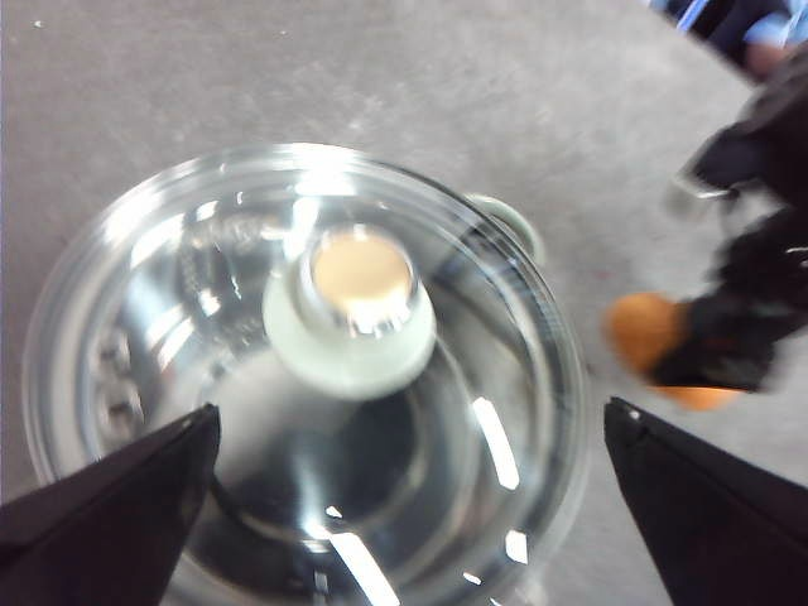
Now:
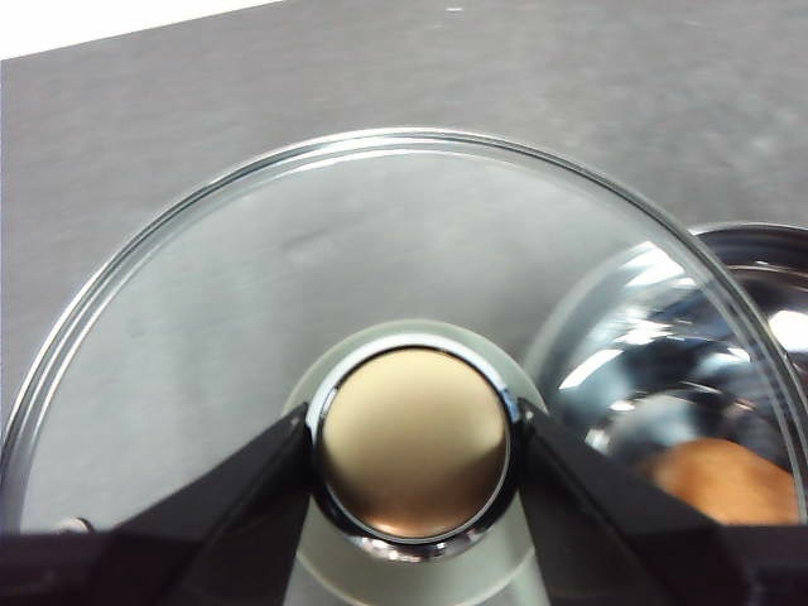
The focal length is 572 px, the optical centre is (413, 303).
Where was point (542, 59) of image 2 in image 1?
[148, 67]
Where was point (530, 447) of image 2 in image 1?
on the gripper
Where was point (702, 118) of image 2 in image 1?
[306, 108]
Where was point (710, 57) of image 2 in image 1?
[308, 58]
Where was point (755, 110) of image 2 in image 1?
[351, 98]
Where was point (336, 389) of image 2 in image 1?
moved
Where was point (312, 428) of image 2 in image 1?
on the gripper
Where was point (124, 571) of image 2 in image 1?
on the gripper
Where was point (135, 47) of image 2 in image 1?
out of view
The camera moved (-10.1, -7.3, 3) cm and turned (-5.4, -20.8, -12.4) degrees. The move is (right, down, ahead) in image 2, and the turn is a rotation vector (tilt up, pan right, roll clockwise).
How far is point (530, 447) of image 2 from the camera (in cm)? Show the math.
Match in image 1: it moves with the camera, so can't triangulate
Depth ≈ 10.9 cm
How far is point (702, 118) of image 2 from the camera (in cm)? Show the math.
Match in image 1: (306, 108)
Lens distortion: small
Corrected for the turn = (306, 108) rotated by (5.4, 20.8, 12.4) degrees = (568, 46)
Shift in x = 568 − 702 = -134 px
Pixels from centre = 568 − 413 = 155 px
Depth = (focal length × move right − pixels from centre × move ahead) / shift = (572 × (-10.1) − 155 × 3) / (-134) = (-5777.2 − 465) / (-134) = -6242.2 / (-134) = 46.6 cm
